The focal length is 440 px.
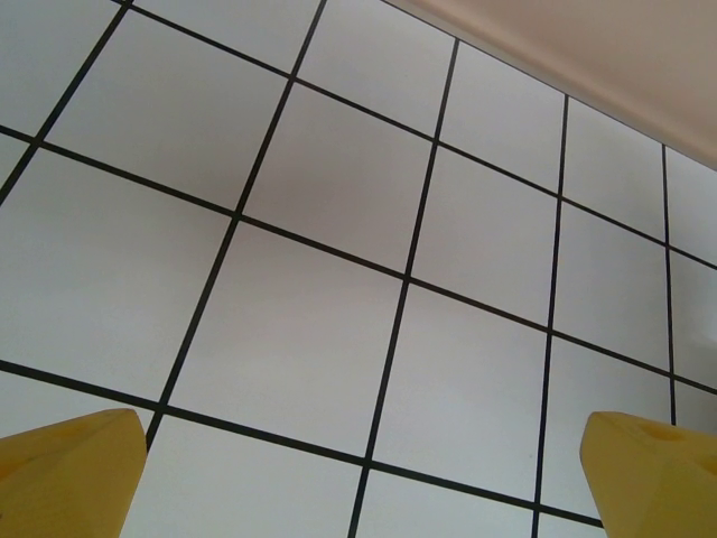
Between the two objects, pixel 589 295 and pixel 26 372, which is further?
pixel 589 295

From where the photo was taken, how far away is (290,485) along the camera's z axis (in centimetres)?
20.2

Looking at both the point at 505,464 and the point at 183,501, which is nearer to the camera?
the point at 183,501

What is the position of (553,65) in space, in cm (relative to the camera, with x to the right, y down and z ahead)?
(16.0, -16.7, 35.6)

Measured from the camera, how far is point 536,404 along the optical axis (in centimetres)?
25.6

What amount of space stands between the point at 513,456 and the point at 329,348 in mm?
118

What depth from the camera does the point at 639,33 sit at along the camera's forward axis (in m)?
0.33

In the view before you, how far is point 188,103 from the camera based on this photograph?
0.24 meters

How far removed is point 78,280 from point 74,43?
0.434 feet

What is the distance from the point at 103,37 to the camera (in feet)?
0.79

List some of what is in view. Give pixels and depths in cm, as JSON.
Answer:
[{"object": "beige wall", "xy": [583, 57], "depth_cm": 35.3}]

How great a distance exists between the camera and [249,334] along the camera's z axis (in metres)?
0.22

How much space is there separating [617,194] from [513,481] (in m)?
0.23

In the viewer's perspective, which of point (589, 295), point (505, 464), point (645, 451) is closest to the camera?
point (645, 451)

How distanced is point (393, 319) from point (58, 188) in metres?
0.18

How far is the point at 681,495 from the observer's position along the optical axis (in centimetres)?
6.7

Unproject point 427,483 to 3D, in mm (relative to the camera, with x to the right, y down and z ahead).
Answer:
(36, 107, 222)

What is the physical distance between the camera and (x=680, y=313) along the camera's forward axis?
0.32 meters
